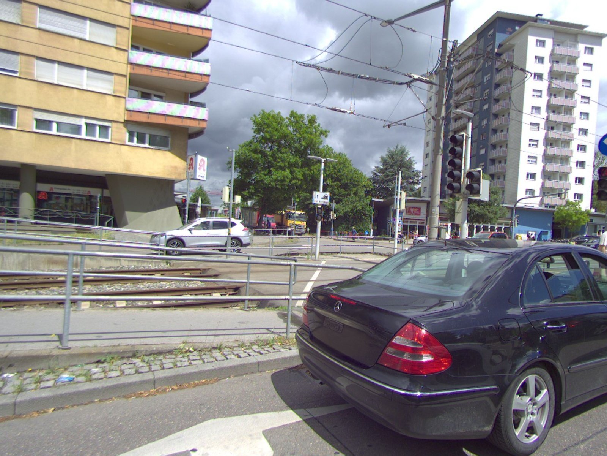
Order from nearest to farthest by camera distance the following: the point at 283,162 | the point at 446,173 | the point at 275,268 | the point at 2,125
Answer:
the point at 446,173, the point at 275,268, the point at 2,125, the point at 283,162

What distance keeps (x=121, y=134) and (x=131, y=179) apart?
9.26 feet

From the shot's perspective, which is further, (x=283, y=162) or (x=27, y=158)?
(x=283, y=162)

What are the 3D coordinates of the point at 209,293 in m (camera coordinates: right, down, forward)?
(-2.10, 1.42, 8.50)

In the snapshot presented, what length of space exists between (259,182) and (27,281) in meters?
22.8

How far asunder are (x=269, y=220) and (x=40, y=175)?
1904 cm

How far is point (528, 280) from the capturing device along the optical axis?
3354 millimetres

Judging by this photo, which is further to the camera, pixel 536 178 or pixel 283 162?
pixel 536 178

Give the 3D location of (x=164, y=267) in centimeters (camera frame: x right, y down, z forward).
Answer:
(-431, 118, 1176)

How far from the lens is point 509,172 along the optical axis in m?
65.0

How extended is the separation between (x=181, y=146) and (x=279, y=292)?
1967 cm

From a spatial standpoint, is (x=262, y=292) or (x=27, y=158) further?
(x=27, y=158)

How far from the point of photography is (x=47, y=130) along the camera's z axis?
861 inches

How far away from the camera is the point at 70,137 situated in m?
22.4

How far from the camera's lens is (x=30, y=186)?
22.4 m

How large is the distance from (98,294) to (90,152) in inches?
714

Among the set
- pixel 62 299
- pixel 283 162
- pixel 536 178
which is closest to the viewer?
pixel 62 299

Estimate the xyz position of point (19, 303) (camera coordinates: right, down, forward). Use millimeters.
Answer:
(-5223, 1343, 7087)

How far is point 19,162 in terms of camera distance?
22.2 meters

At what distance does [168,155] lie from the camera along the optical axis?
80.8 feet

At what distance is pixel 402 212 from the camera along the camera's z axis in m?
59.9

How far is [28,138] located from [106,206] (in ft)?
21.8

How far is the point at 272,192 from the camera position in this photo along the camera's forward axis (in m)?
30.5
